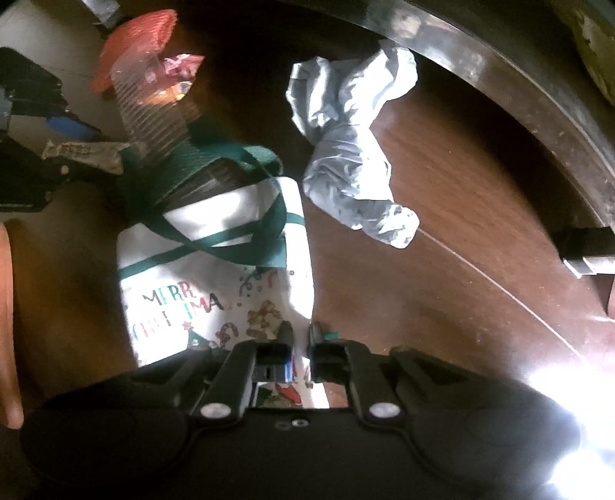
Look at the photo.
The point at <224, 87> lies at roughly 18.5 cm from the camera.
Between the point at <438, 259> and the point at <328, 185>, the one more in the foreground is the point at <328, 185>.
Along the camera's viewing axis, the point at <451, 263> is 18.9 cm out.
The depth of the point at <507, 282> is 18.8 cm.
